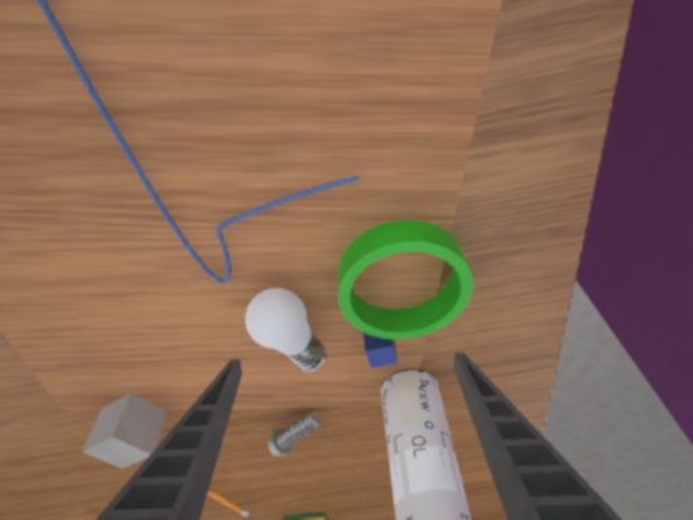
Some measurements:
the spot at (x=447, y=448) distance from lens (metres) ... 0.32
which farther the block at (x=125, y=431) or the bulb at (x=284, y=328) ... block
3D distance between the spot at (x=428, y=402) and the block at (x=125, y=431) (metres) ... 0.26
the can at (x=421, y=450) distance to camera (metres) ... 0.31
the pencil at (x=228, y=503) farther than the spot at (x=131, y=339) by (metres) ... 0.20
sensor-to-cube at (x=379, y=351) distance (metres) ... 0.32
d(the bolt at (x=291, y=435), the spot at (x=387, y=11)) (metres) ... 0.37
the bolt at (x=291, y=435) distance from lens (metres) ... 0.40
